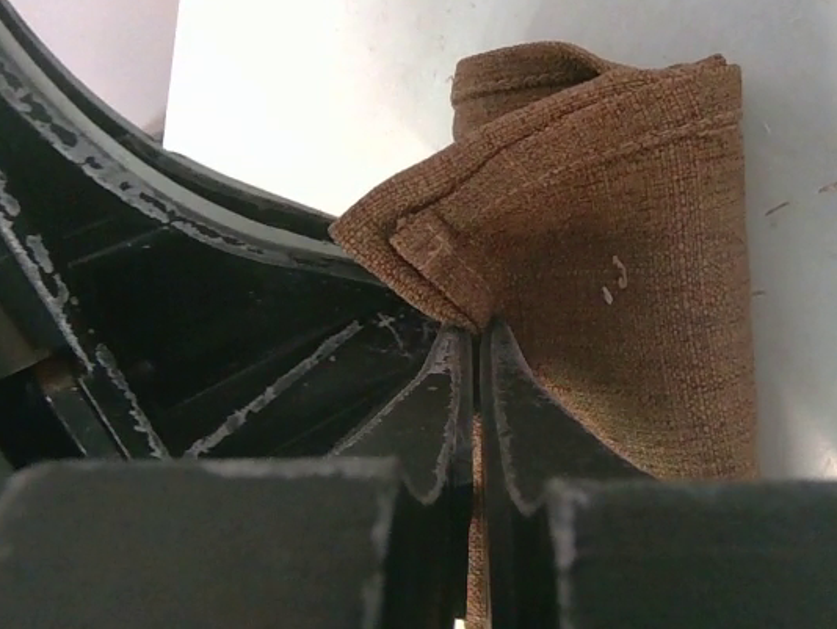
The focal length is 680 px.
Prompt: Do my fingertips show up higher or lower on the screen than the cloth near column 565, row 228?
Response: lower

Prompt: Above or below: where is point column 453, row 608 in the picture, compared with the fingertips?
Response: below

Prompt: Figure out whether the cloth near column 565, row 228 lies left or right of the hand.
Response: right

